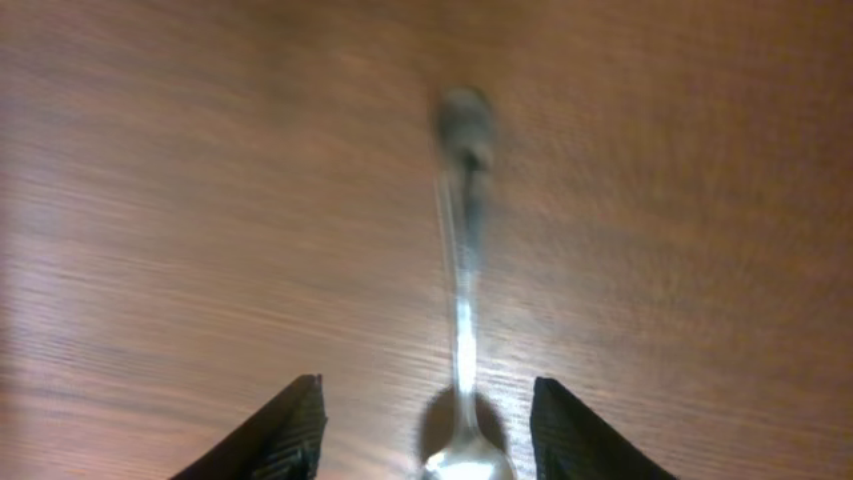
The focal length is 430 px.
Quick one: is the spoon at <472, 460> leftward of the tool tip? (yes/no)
No.
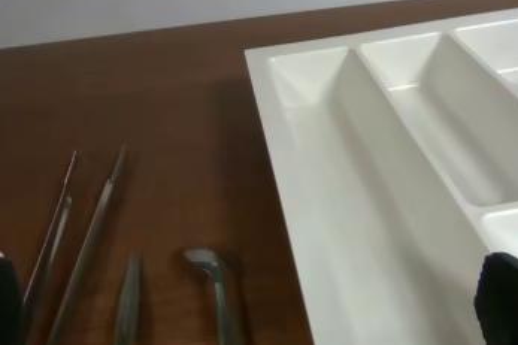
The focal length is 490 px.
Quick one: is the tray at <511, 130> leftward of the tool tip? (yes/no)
No.
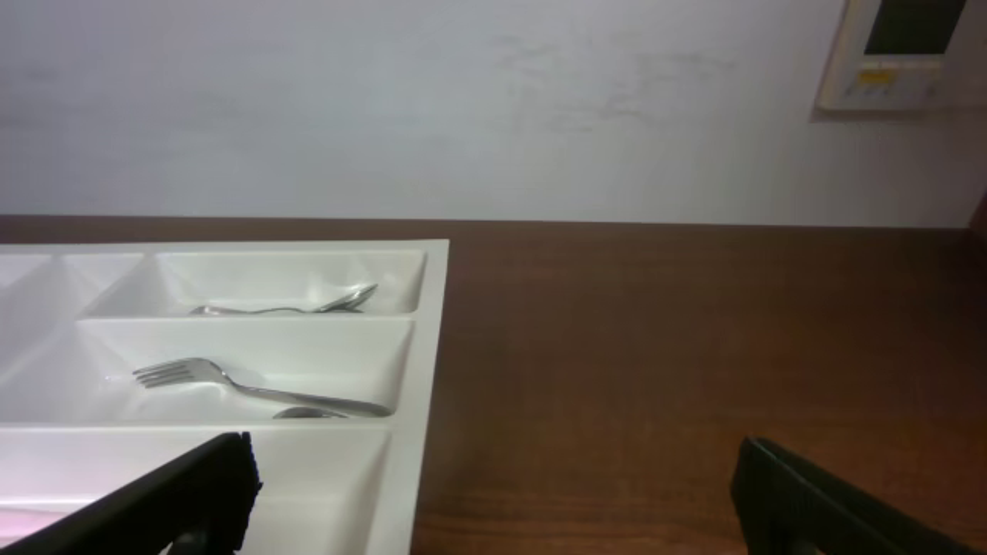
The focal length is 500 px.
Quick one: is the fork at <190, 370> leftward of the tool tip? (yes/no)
Yes.
